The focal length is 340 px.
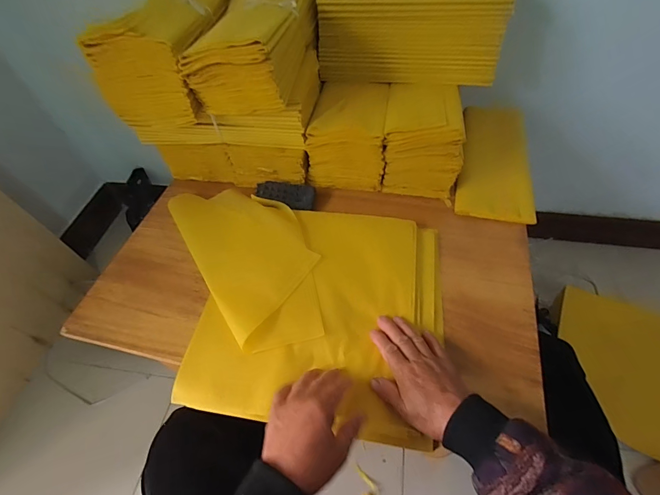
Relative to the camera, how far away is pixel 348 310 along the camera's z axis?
474mm

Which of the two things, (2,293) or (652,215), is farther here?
(652,215)

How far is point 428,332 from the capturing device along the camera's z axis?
18.08 inches

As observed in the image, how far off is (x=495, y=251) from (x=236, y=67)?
1.533 feet

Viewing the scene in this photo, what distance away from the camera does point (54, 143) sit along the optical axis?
3.502ft

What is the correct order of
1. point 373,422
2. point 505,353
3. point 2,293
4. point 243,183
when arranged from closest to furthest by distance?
point 373,422 < point 505,353 < point 243,183 < point 2,293

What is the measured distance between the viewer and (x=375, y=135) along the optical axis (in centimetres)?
54.5

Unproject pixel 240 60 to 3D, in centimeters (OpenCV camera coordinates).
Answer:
(-12.1, -25.4, 46.3)

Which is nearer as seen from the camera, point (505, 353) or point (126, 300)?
point (505, 353)

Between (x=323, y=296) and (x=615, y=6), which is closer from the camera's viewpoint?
(x=323, y=296)

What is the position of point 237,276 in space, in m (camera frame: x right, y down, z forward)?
(-0.138, 0.043, 0.509)

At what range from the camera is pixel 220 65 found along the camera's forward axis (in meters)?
0.475

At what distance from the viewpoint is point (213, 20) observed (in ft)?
1.772

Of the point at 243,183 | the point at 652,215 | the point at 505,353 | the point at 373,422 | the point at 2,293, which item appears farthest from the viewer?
the point at 652,215

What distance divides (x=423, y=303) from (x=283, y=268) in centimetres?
21.3

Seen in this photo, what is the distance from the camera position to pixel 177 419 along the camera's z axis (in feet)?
1.564

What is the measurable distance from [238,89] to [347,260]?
300mm

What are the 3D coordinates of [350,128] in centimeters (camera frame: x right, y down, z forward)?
(3.4, -19.3, 55.2)

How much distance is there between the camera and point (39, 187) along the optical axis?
1.035 m

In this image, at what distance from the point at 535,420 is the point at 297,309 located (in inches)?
12.41

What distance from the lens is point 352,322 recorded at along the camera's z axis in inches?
18.22

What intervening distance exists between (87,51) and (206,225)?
0.293m

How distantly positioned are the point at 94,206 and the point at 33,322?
42.9cm
